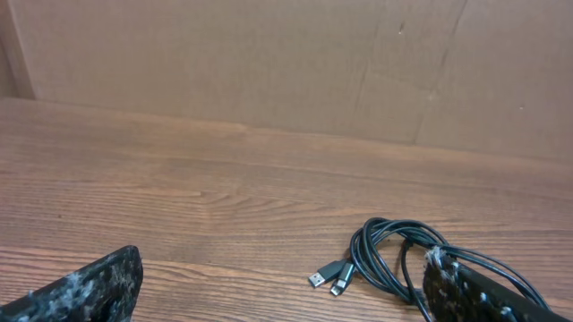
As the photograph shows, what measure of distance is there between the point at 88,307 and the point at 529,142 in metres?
0.82

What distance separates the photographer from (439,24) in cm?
53.0

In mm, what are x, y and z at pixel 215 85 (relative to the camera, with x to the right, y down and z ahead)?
(-144, -153, 582)

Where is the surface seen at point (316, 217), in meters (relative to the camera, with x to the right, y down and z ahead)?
(0.038, 0.074, 0.382)

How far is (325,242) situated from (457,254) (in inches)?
5.61

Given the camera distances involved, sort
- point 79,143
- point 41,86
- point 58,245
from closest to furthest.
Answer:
point 58,245
point 79,143
point 41,86

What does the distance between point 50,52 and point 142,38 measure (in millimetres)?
186

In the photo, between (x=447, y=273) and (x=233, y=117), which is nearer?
(x=447, y=273)

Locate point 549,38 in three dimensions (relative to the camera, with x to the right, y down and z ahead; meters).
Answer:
(0.490, -0.232, 0.539)

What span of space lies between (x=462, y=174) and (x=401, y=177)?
135 millimetres

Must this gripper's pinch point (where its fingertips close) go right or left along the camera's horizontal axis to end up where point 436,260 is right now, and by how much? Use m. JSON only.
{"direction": "right", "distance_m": 0.047}

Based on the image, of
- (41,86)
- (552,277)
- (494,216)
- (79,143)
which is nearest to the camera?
(552,277)

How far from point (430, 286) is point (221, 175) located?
0.38 metres

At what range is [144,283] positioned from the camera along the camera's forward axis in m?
0.27

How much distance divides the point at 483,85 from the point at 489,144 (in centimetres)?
13.9

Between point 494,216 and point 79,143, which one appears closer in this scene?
point 494,216

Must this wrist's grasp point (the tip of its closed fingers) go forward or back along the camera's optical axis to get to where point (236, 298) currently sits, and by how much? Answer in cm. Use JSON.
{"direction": "forward", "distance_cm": 17.3}

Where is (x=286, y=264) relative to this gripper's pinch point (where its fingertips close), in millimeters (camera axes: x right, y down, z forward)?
(0, 76, 215)

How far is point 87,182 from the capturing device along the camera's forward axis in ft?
1.27

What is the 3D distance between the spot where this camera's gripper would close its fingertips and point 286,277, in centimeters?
21.6

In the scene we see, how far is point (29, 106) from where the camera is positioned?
570 mm

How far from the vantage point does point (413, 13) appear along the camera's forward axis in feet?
1.72

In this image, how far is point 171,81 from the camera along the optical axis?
22.76 inches

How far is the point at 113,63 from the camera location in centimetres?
56.2

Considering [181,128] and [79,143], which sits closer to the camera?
[79,143]

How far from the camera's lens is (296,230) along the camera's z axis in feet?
1.17

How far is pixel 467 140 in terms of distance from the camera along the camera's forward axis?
2.080 ft
